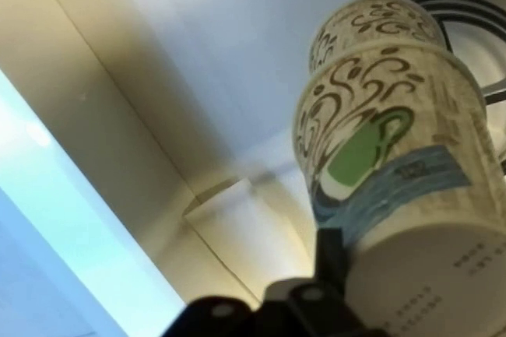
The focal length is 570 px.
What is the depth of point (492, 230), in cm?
14.8
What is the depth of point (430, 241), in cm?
14.8
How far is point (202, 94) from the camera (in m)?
0.538
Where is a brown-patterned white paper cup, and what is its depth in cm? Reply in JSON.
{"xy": [392, 141], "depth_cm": 16.8}
